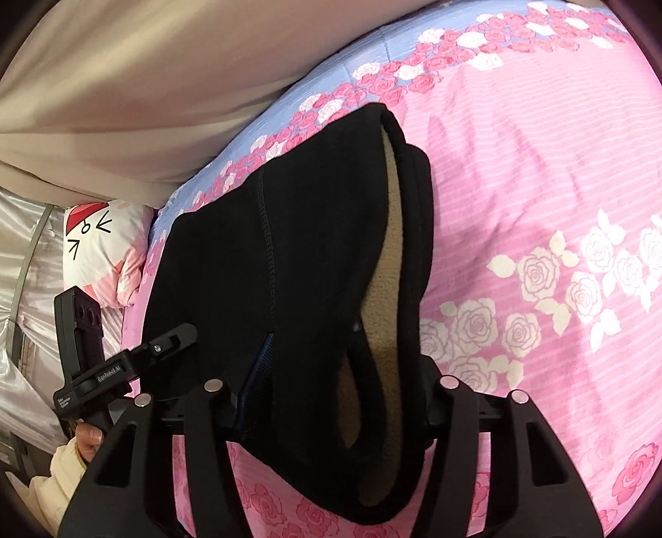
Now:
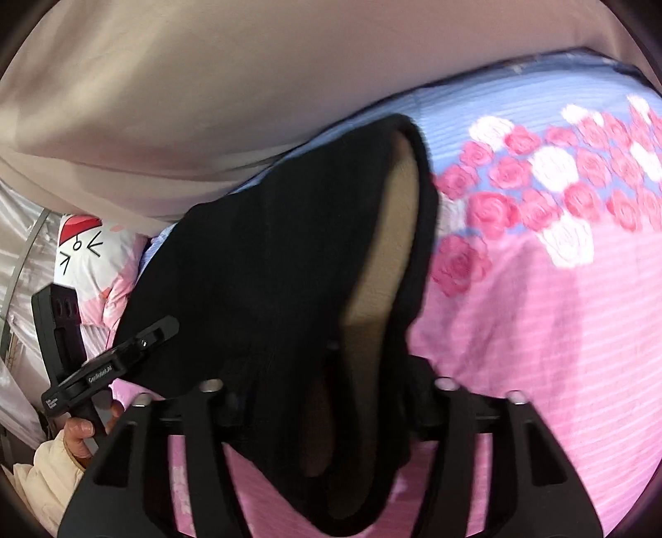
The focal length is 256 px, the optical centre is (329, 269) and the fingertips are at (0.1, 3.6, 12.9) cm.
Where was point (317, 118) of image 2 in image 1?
[306, 57]
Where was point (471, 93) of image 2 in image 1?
[417, 22]
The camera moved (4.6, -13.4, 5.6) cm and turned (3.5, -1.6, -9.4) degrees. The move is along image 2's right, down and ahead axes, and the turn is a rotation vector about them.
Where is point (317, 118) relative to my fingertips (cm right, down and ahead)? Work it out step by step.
In image 1: (306, 57)
Lens distortion: too large to triangulate
Depth ≈ 22.8 cm
Right of the camera ≈ -1.2 cm
Down from the camera ≈ -15.3 cm
From the fingertips = (right, down, depth) − fingertips = (-1.2, -15.3, 22.8) − (0.1, 3.6, 12.9) = (-1.3, -18.9, 9.9) cm
Between the fingers? no
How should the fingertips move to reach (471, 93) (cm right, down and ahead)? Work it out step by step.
In image 1: (417, 22)
Lens distortion: too large to triangulate
Depth ≈ 16.3 cm
Right of the camera ≈ 12.9 cm
Down from the camera ≈ -15.9 cm
From the fingertips = (right, down, depth) − fingertips = (12.9, -15.9, 16.3) − (0.1, 3.6, 12.9) = (12.8, -19.5, 3.4) cm
Between the fingers? no
